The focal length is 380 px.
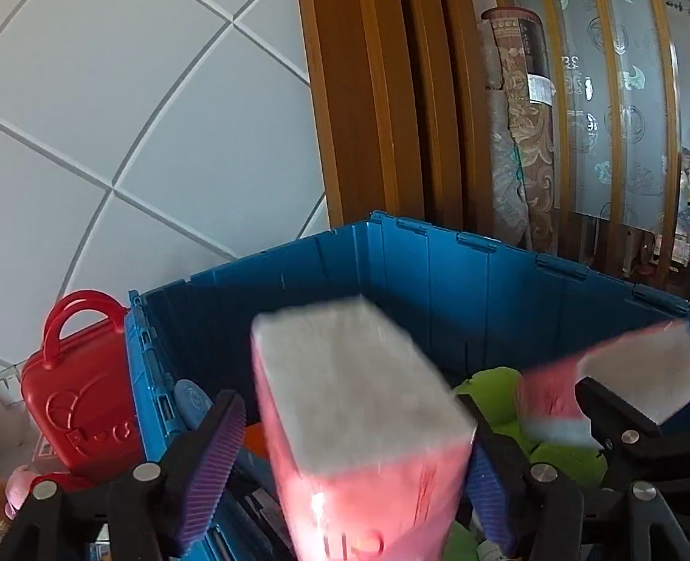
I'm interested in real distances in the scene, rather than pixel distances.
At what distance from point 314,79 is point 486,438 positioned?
2.360 feet

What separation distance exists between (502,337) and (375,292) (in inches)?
8.91

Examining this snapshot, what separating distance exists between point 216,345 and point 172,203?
0.320 metres

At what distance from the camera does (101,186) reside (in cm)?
55.9

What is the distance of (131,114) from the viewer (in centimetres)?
54.9

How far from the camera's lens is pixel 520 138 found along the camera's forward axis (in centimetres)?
90.4

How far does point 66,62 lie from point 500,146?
1.016 meters

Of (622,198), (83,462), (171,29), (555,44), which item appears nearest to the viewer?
(83,462)

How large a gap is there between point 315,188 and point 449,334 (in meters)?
0.430

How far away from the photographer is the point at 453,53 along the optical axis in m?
0.695

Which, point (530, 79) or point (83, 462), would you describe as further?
point (530, 79)

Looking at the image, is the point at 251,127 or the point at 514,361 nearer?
the point at 514,361

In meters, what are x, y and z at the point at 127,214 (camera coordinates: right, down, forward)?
(-0.399, -0.126, 0.599)

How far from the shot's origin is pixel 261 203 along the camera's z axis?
0.729 meters

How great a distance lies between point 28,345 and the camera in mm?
541

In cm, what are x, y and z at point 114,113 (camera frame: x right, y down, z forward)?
(-41.0, -30.7, 53.1)

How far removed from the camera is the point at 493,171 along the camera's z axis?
0.896 metres

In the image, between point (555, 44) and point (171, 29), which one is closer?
point (171, 29)

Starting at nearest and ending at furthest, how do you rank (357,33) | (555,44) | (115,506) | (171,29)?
(115,506) → (171,29) → (357,33) → (555,44)

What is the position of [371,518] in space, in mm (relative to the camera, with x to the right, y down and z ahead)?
(7, 62, 84)

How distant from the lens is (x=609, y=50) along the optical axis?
0.794 meters

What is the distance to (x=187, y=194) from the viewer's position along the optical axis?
648 mm

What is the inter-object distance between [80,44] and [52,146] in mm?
200
